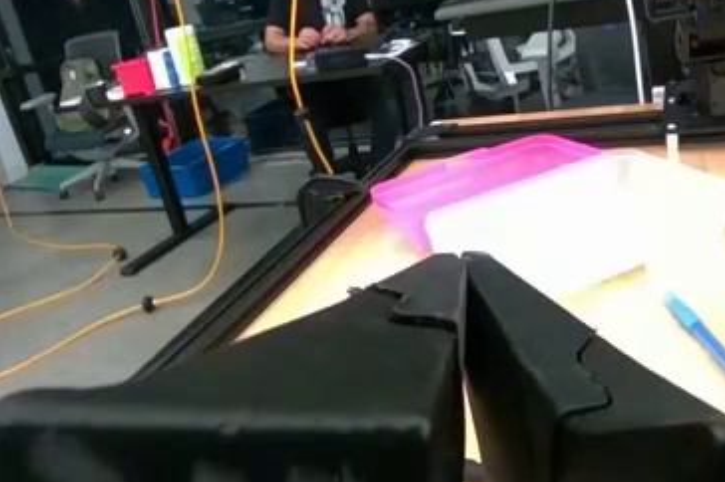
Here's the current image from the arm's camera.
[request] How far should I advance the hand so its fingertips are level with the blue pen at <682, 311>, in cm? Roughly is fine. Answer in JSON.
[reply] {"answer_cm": 26}
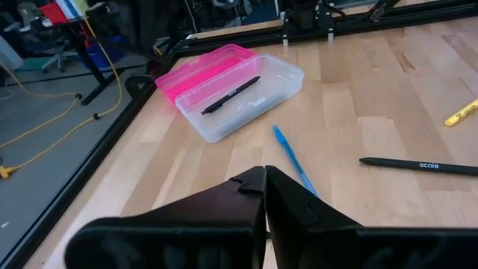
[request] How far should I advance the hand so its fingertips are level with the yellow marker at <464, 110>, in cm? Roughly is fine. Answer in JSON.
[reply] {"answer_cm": 22}
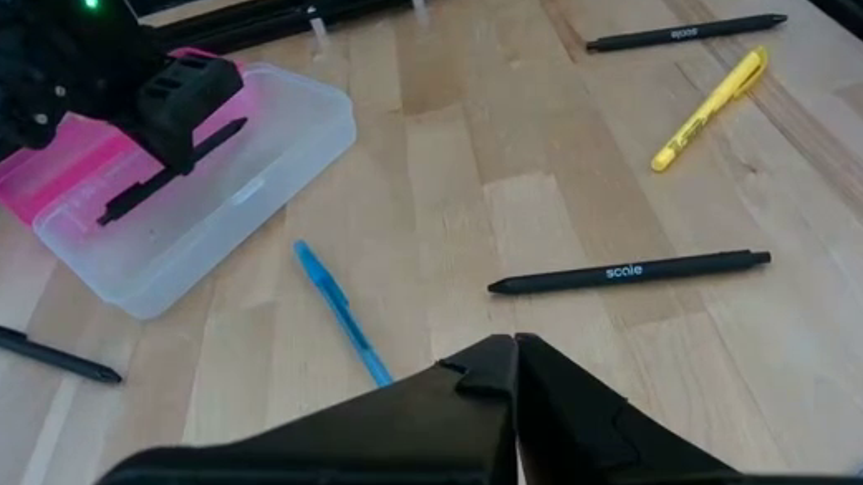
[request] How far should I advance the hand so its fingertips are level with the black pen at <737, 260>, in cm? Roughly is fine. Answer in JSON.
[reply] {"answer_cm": 16}
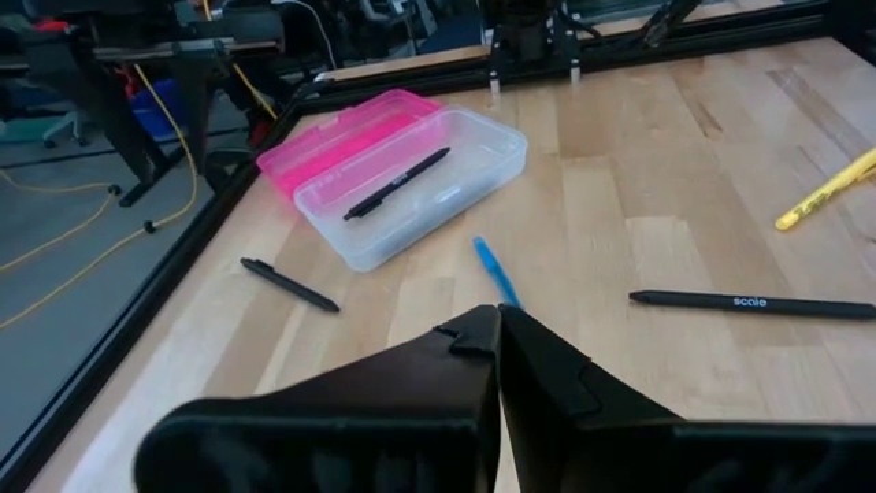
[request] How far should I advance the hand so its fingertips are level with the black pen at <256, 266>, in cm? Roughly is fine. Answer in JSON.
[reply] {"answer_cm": 30}
